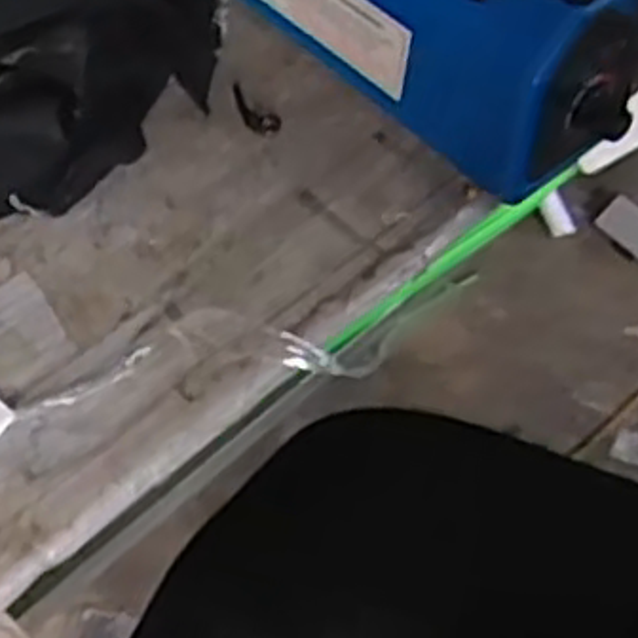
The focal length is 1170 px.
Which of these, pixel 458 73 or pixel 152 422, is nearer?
pixel 152 422

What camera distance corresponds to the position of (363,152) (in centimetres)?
48.1

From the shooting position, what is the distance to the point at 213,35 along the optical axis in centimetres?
50.2

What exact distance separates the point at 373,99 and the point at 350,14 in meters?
0.038

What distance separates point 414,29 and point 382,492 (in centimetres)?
26.9

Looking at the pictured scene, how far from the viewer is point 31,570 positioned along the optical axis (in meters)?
0.384

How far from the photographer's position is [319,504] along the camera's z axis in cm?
64.1

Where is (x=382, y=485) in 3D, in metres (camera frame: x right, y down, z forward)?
(0.033, 0.086, 0.630)

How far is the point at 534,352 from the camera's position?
1.270 meters

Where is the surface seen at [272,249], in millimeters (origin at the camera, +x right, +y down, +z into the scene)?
(-18, -27, 454)

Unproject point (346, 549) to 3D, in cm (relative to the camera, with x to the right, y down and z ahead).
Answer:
(1.4, 12.3, 64.7)

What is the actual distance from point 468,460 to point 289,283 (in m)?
0.210

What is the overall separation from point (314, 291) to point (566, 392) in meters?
0.857

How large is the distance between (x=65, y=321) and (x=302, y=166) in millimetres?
118

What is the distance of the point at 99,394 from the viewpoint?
415 millimetres

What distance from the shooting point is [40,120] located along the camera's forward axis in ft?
1.544

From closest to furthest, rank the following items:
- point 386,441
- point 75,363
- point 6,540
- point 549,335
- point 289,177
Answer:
point 6,540 < point 75,363 < point 289,177 < point 386,441 < point 549,335

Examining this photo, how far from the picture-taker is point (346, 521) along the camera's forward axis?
64.1 cm

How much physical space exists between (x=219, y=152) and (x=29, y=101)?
82 mm

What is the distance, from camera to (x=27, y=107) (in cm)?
47.3

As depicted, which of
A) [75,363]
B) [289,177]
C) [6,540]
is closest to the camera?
[6,540]

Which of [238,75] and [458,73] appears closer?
[458,73]

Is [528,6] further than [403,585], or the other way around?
[403,585]
